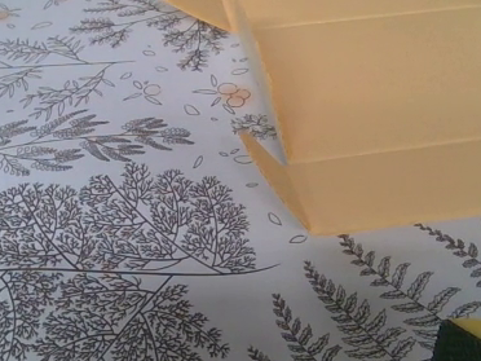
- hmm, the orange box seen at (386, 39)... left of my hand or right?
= right
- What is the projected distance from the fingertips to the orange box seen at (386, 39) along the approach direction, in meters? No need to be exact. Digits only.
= 0.19
